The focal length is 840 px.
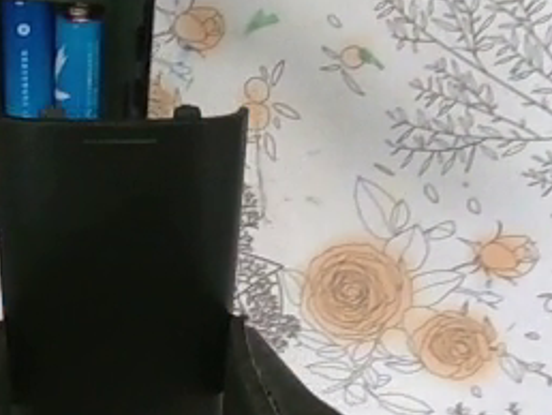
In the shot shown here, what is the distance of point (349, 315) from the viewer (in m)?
0.334

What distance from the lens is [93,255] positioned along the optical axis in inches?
5.22

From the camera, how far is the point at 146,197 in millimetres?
130

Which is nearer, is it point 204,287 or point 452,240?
point 204,287

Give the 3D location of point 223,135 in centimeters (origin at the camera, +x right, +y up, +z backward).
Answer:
(-0.8, 1.1, -13.1)

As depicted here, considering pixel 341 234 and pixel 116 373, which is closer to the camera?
pixel 116 373

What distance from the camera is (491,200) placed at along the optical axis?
319 mm

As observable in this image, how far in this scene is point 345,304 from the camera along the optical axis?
0.333m

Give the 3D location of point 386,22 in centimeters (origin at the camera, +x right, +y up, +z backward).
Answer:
(3.8, 6.5, -31.1)

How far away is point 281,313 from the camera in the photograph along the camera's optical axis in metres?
0.338

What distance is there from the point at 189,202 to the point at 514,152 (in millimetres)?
207

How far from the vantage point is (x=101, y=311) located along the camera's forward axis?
137mm

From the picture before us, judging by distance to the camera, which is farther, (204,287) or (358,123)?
(358,123)

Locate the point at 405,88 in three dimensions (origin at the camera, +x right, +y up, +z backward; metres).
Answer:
(0.045, 0.042, -0.315)

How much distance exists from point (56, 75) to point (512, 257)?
0.207 meters

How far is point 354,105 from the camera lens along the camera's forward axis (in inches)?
12.53

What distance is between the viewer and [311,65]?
318 millimetres

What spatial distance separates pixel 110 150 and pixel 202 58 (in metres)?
0.202

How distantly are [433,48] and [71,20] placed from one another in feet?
0.588

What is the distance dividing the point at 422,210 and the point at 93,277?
206mm

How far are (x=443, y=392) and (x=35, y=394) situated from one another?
0.224 meters
